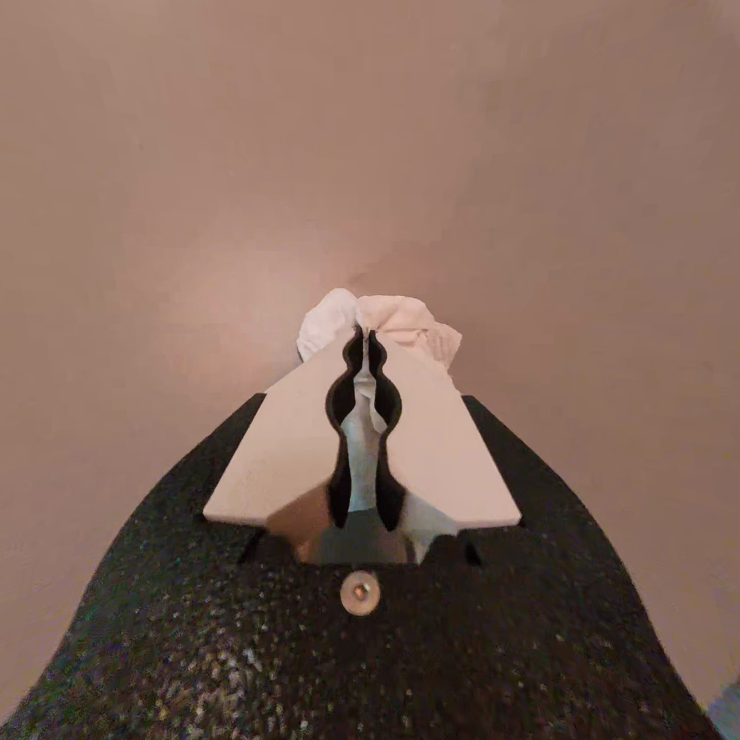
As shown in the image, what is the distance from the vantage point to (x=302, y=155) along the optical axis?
15.9 cm

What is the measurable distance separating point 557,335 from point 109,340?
8.63 inches

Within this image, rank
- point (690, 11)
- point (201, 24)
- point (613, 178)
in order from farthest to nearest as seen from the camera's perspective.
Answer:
1. point (690, 11)
2. point (613, 178)
3. point (201, 24)

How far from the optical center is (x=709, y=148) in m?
0.233

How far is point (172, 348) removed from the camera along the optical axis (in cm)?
13.7

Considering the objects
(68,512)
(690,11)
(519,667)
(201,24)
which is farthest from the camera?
(690,11)

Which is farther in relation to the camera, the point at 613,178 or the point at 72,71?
the point at 613,178

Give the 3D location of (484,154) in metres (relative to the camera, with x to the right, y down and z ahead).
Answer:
(0.065, -0.122, 0.186)

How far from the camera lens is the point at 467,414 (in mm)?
90

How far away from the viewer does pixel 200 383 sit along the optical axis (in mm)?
138

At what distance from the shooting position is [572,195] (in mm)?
199

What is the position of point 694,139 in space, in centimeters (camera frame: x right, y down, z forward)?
(22.2, -15.8, 23.0)

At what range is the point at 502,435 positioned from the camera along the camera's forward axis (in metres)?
0.085

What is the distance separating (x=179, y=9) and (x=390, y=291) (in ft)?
0.540

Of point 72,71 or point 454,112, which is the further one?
point 454,112

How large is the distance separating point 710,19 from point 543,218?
23.1 centimetres

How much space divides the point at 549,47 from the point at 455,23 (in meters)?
0.064

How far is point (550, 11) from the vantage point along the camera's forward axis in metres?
0.208

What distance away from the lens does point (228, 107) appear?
15.2 cm

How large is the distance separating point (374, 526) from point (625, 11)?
0.365 meters

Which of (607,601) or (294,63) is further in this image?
(294,63)

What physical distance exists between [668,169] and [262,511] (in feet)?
1.028

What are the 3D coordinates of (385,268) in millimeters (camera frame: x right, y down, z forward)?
(8, -51, 165)
